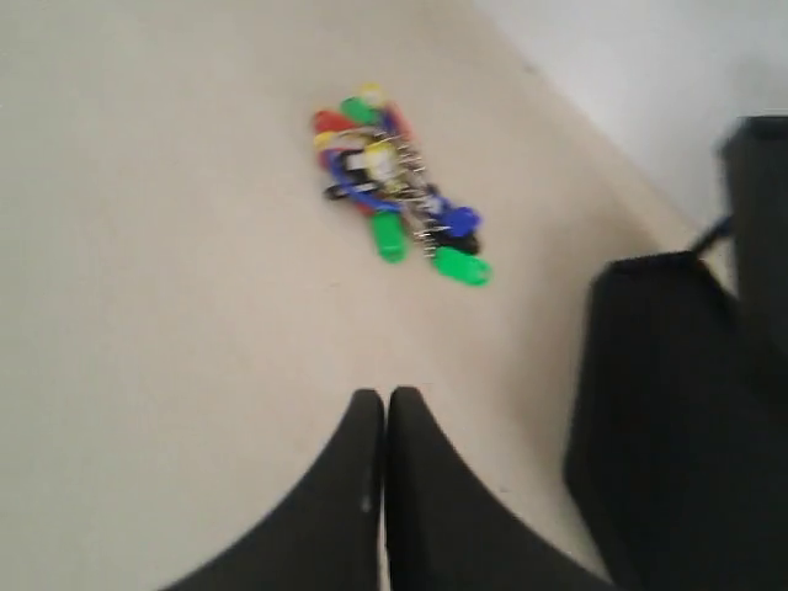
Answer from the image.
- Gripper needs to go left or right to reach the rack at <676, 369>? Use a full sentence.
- Relative to the end effector, the rack at <676, 369> falls on the right.
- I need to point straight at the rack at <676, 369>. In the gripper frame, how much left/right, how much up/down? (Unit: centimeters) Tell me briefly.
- Shift 22.0 centimeters right and 16.2 centimeters down.
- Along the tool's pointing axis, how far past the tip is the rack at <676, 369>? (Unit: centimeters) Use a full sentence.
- Ignoring sideways offset, the rack at <676, 369> is ahead of the fingertips along the approach axis by 30.5 centimeters.
